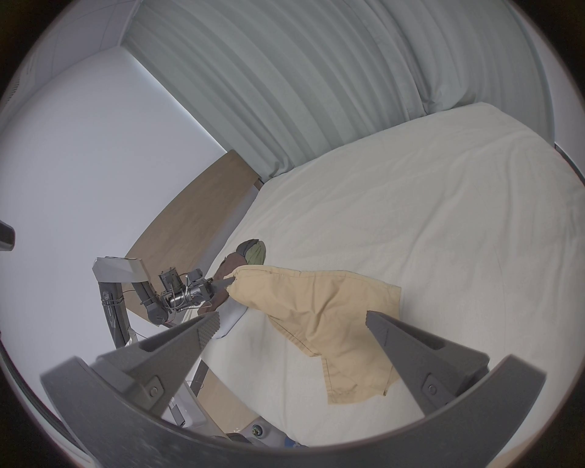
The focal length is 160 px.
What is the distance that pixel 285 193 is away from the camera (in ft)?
3.40

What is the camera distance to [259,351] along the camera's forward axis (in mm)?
389

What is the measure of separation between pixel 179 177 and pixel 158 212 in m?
0.33

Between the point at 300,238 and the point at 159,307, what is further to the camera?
the point at 300,238

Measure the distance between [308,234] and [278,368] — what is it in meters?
0.45

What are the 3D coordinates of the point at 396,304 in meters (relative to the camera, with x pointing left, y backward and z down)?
(-0.200, -0.251, 0.134)

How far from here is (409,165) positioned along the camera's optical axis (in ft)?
1.63

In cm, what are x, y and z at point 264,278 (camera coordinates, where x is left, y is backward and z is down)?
(6.8, -38.9, 11.2)

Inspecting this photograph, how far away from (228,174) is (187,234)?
63.2 centimetres

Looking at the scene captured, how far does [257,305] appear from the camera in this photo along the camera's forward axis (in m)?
0.37

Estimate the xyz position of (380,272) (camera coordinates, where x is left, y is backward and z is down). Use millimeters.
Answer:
(-210, -340, 90)

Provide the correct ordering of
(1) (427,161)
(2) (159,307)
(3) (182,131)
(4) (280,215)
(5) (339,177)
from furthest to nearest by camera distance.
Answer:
(3) (182,131) → (4) (280,215) → (5) (339,177) → (1) (427,161) → (2) (159,307)

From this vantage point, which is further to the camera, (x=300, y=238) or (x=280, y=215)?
(x=280, y=215)

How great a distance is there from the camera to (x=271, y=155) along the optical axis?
130.6 centimetres

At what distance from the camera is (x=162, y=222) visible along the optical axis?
33.48 inches

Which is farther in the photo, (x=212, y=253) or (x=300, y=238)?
(x=212, y=253)

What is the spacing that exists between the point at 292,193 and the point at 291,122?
60.7 centimetres

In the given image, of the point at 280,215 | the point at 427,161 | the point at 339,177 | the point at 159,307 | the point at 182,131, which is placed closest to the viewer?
the point at 159,307

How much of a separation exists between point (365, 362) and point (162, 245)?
3.741ft

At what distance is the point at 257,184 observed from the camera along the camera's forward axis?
1505 millimetres

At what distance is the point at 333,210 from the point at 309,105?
864 millimetres

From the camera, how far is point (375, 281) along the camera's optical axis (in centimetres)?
29.6

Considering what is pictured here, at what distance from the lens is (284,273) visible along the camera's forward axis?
392 millimetres
